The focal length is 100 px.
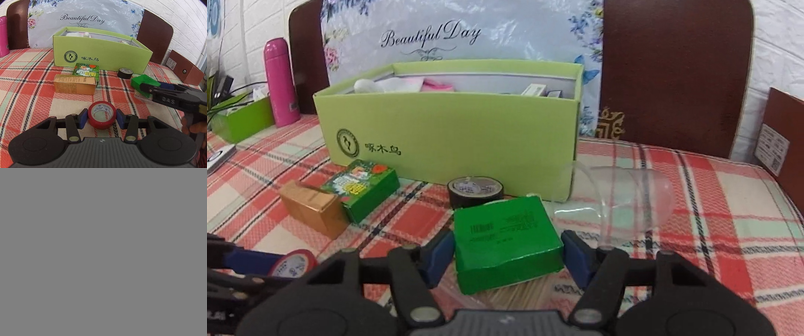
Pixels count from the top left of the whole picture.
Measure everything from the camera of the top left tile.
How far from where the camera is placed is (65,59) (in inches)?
9.06

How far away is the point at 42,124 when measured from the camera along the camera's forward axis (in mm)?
76

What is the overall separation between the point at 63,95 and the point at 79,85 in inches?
1.60

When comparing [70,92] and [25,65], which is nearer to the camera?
[70,92]

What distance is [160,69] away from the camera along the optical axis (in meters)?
0.383

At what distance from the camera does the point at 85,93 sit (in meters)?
0.189

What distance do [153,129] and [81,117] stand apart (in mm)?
80

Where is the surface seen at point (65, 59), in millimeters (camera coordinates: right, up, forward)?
(-95, 72, 232)

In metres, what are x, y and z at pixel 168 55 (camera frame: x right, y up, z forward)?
(0.400, 0.192, 0.461)

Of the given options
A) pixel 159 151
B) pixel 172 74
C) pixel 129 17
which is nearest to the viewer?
pixel 159 151

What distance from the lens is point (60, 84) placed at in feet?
0.551

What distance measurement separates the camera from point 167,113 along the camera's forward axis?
20.4 centimetres

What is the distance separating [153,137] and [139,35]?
426 mm

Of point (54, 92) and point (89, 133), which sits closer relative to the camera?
point (89, 133)

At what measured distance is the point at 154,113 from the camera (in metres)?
0.195

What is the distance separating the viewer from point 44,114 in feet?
0.456

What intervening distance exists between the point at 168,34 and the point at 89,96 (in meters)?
0.498
